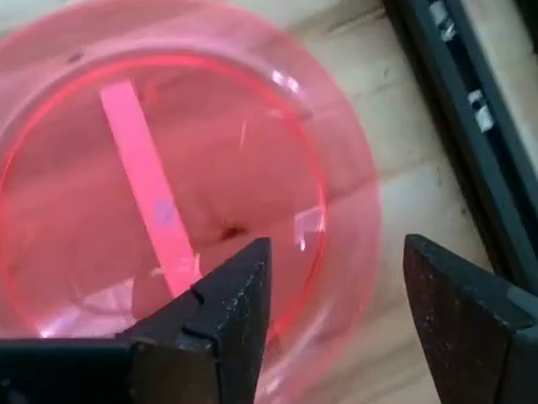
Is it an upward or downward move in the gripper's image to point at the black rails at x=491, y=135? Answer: up
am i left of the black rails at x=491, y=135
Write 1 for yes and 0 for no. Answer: 1
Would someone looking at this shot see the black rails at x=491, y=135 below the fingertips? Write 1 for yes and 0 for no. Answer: 0
